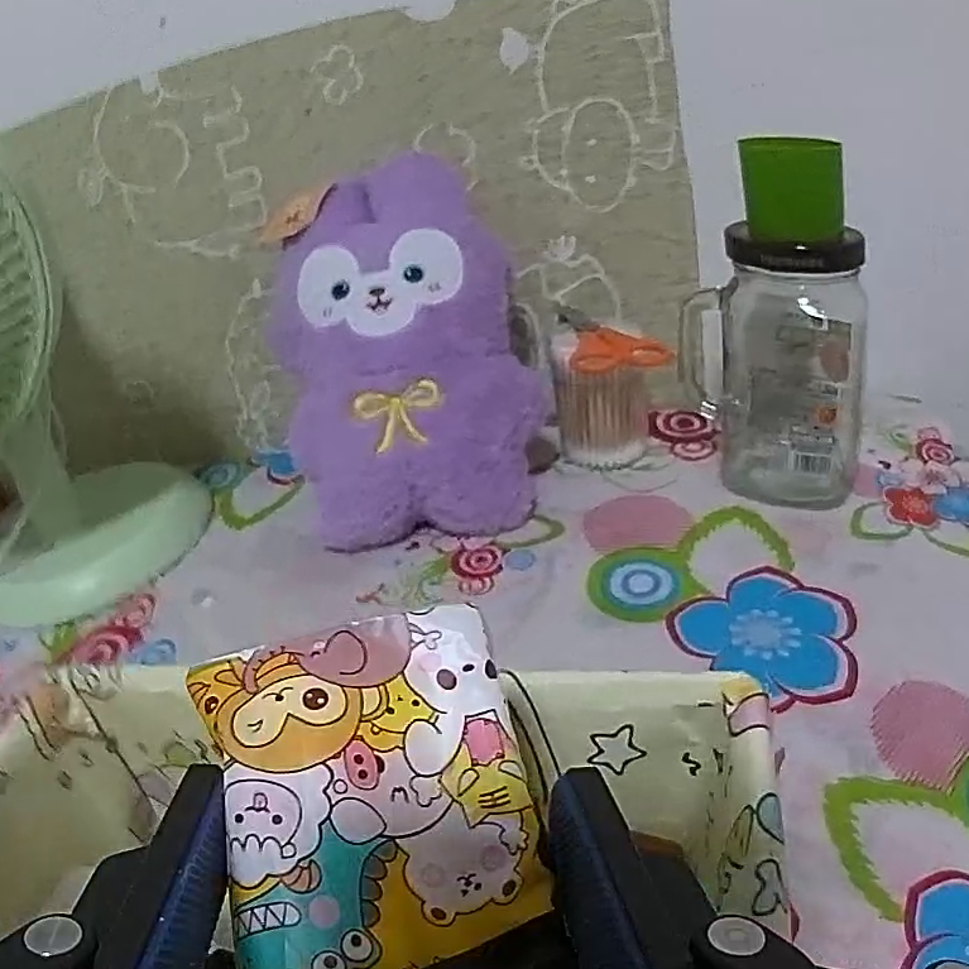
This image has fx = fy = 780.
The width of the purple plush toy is 0.117 metres.
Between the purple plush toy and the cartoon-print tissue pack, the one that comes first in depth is the cartoon-print tissue pack.
